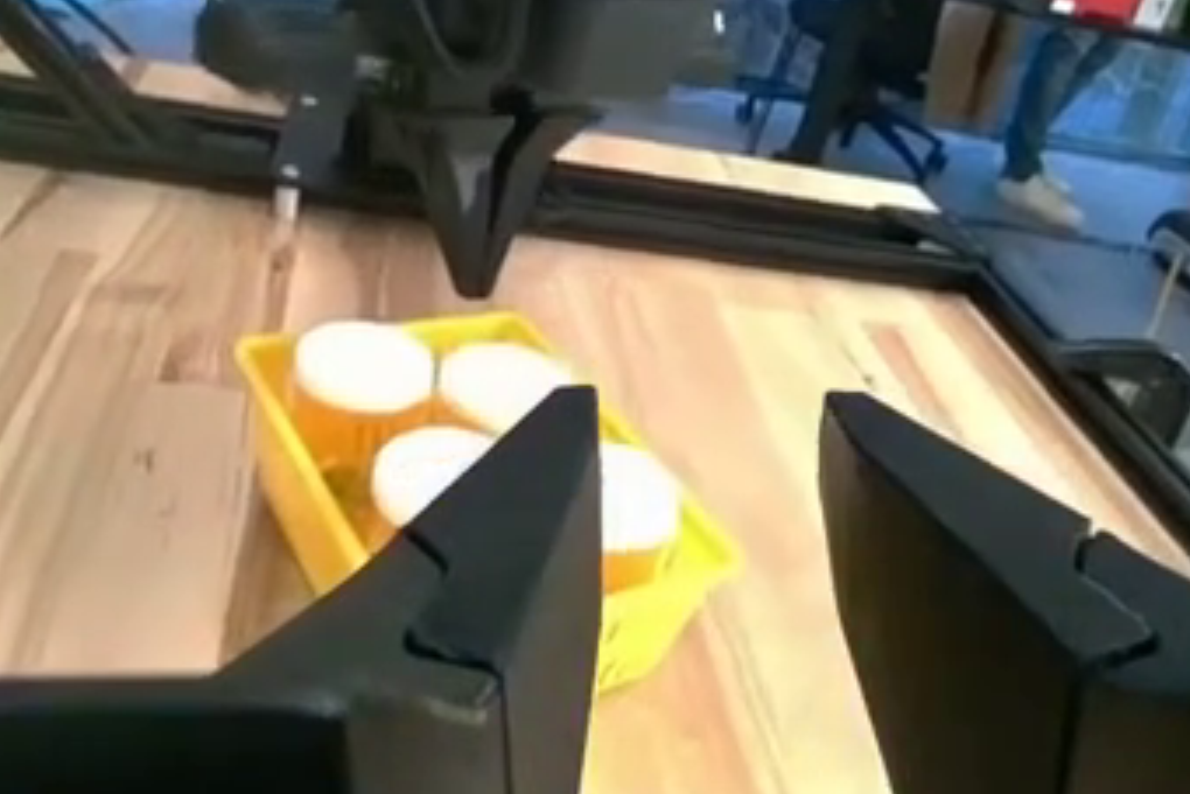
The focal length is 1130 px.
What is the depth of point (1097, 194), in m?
3.681
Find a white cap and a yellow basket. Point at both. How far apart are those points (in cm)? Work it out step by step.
White cap: at (362, 358), depth: about 37.0 cm
Yellow basket: at (649, 613), depth: about 33.8 cm
Gap in the image plane: about 11.8 cm
Depth gap = 37.0 - 33.8 = 3.2 cm
Total distance = sqrt(gap in the image plane^2 + depth gap^2) = sqrt(11.8^2 + 3.2^2) = 12.2 cm
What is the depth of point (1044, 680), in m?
0.062
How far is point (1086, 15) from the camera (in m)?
2.361
